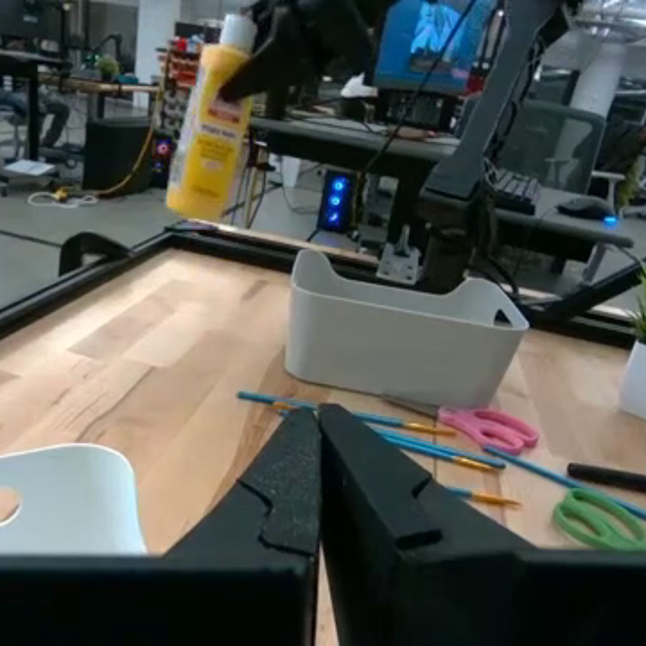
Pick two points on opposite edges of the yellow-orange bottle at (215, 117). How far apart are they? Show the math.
True size ~ 5.1 cm
Edge pixels: (187, 110), (248, 126)
Size in the image = sqrt((248 - 187)**2 + (126 - 110)**2) = 63 px
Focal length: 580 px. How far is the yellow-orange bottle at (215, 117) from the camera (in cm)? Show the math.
Depth = focal length * true size / size in the image = 580 * 5.1 / 63 = 47.0 cm
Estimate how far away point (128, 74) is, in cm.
469.5
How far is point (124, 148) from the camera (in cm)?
473.5
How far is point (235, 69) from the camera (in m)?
0.461
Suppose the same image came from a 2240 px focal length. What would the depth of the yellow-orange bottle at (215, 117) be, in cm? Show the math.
Depth = focal length * true size / size in the image = 2240 * 5.1 / 63 = 181.3 cm
